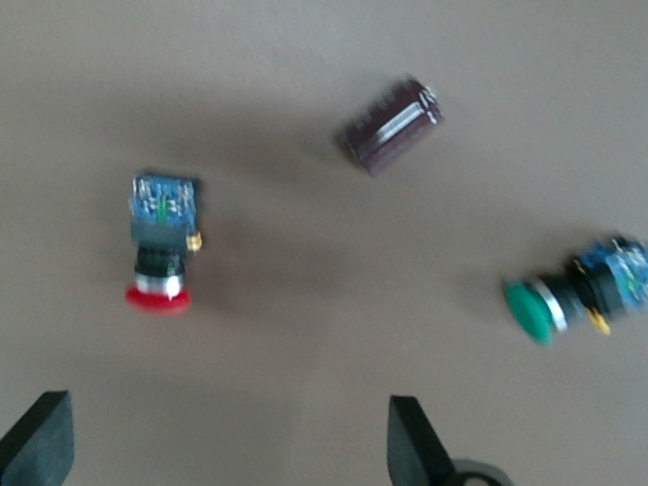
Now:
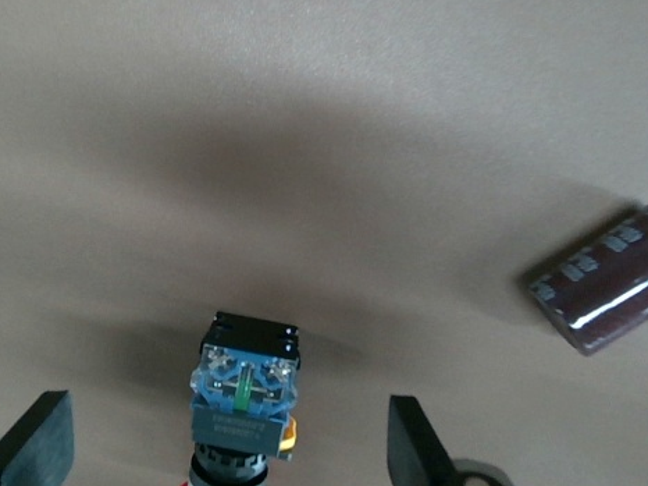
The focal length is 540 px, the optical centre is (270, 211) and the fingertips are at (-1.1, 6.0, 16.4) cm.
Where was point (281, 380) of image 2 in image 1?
[185, 202]
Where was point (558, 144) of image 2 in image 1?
[351, 46]
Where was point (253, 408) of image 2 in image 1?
[169, 221]
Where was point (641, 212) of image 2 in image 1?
[399, 85]
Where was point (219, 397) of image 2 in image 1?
[147, 214]
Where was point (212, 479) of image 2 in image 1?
[148, 270]
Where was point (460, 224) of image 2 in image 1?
[298, 103]
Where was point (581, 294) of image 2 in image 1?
[363, 138]
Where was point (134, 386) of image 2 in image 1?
[96, 222]
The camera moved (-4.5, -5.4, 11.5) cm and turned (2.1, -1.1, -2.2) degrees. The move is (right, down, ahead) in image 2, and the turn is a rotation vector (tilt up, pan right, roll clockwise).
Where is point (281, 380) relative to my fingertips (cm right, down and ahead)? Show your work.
Match in image 1: (185, 202)
Lens distortion: small
Corrected for the turn = (185, 202) rotated by (-2.1, 1.1, 2.2) degrees = (196, 219)
Shift in y = 219 − 380 = -161 px
Pixels from centre = 219 − 211 = 8 px
Depth = (focal length × move down − pixels from centre × move ahead) ÷ shift = (540 × (-5.4) − 8 × 11.5) ÷ (-161) = (-2916 − 92) ÷ (-161) = -3008 ÷ (-161) = 18.7 cm
Right of the camera = (x − centre x) × depth ÷ focal length = (281 − 270) × 18.7 ÷ 540 = 0.4 cm
Down from the camera = (y − centre y) × depth ÷ focal length = (380 − 211) × 18.7 ÷ 540 = 5.9 cm
From the fingertips = (right, down, depth) − fingertips = (0.4, 5.9, 18.7) − (-1.1, 6.0, 16.4) = (1.5, -0.1, 2.3) cm
Would the fingertips close on that exact spot? no
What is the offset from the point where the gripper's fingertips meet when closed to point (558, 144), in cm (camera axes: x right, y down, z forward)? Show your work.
Match in image 1: (351, 46)
Lens distortion: small
Corrected for the turn = (351, 46) rotated by (-2.1, 1.1, 2.2) degrees = (367, 70)
Shift in x = 367 − 558 = -191 px
Pixels from centre = 367 − 270 = 97 px
Depth = (focal length × move right − pixels from centre × move ahead) ÷ shift = (540 × (-4.5) − 97 × 11.5) ÷ (-191) = (-2430 − 1115.5) ÷ (-191) = -3545.5 ÷ (-191) = 18.6 cm
Right of the camera = (x − centre x) × depth ÷ focal length = (558 − 270) × 18.6 ÷ 540 = 9.9 cm
Down from the camera = (y − centre y) × depth ÷ focal length = (144 − 211) × 18.6 ÷ 540 = -2.3 cm
From the fingertips = (right, down, depth) − fingertips = (9.9, -2.3, 18.6) − (-1.1, 6.0, 16.4) = (11.0, -8.3, 2.2) cm
Would the fingertips close on that exact spot? no
